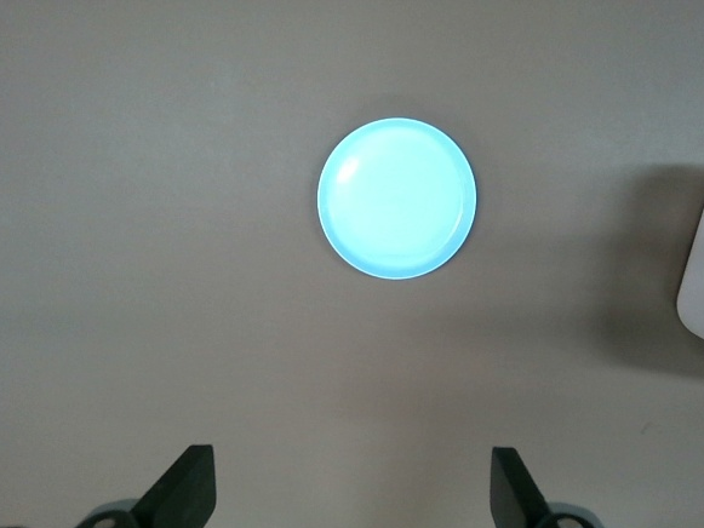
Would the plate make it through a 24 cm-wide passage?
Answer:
yes
